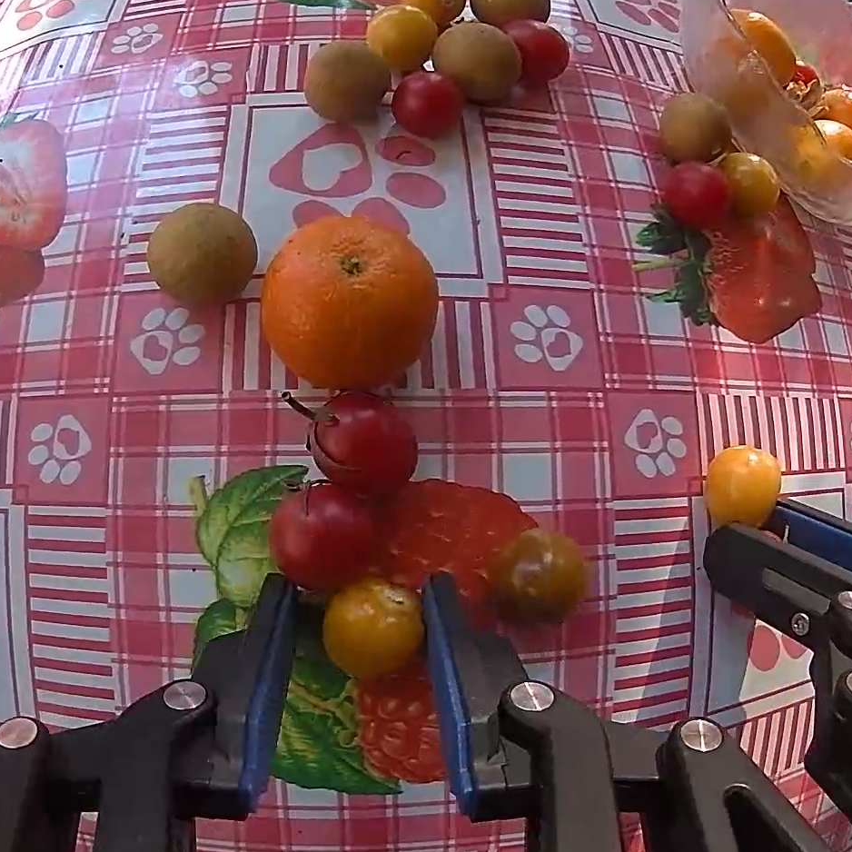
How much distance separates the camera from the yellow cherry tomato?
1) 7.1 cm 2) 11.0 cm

2

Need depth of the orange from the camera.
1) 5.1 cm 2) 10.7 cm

2

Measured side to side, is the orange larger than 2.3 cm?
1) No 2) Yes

2

